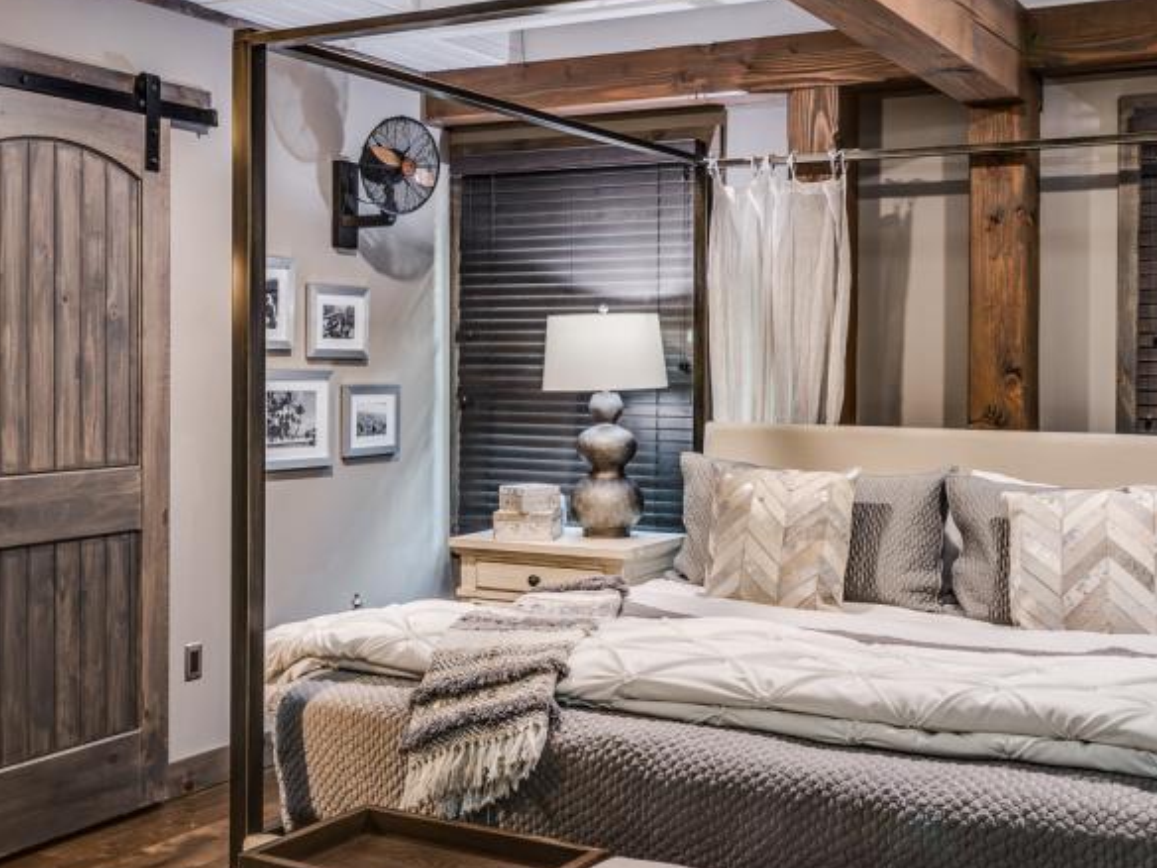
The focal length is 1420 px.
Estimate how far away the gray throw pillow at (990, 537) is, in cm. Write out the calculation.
Edge pixels: (996, 474), (997, 624)
Real span ≈ 38.7 cm
Apparent span = √((997 − 996)² + (624 − 474)²) = 150 px
Distance from the camera = focal length × real span / apparent span = 1420 × 38.7 / 150 = 366.4 cm
